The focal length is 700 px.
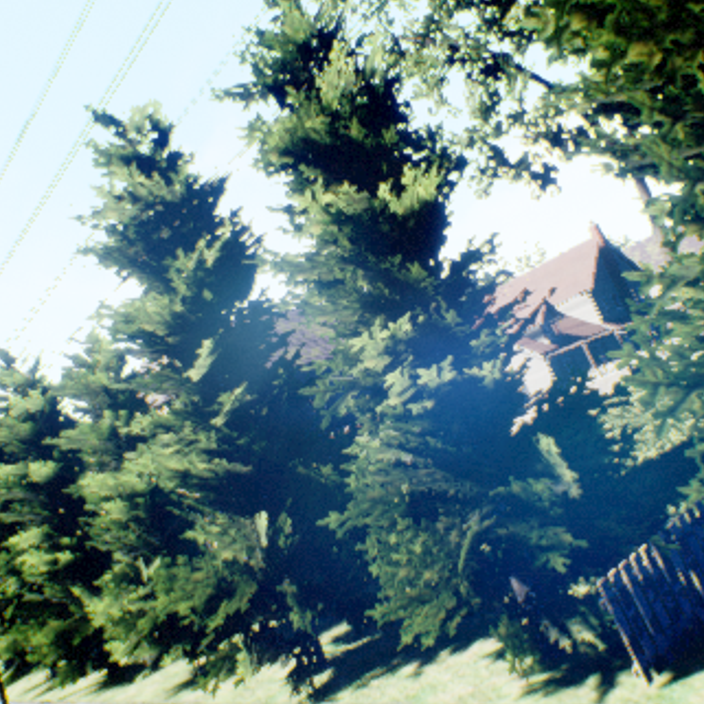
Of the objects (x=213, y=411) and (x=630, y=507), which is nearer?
(x=630, y=507)

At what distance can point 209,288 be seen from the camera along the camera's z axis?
14051 mm

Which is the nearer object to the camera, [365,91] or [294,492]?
[365,91]

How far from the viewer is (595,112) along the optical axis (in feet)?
26.2

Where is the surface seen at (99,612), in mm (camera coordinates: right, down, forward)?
(-6061, 6245, 17107)

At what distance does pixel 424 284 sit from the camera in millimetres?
9289

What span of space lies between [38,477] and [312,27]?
1623 centimetres

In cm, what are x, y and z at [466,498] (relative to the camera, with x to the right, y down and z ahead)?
(166, 212, 1027)

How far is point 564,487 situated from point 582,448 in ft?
1.81

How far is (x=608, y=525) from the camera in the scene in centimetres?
895

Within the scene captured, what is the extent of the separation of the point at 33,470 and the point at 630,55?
2064 cm

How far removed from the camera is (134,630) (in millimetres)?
16543

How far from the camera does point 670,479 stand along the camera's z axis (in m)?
13.7

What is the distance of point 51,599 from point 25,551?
1.85 m

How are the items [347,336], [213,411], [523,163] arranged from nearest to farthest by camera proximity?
[347,336], [213,411], [523,163]

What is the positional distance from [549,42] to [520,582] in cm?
712

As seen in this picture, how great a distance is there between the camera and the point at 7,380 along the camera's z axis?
22.4 meters

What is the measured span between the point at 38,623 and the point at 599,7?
21.7m

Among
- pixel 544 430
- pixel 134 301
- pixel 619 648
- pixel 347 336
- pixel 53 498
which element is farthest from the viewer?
pixel 53 498

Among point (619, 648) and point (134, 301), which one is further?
point (134, 301)

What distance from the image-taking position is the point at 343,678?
12.8 meters

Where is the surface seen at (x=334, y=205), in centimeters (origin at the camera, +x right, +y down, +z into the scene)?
(-25, -211, 997)

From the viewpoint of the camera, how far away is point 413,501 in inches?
417
